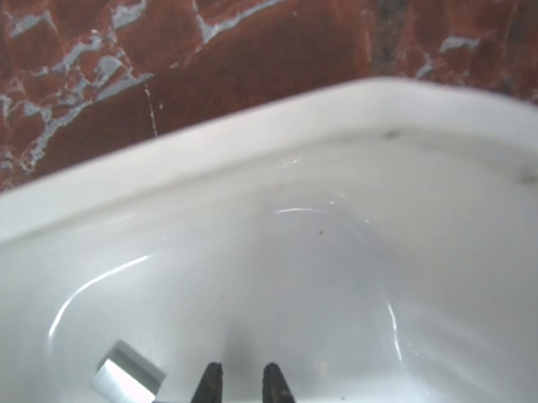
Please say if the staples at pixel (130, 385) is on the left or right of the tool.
Left.

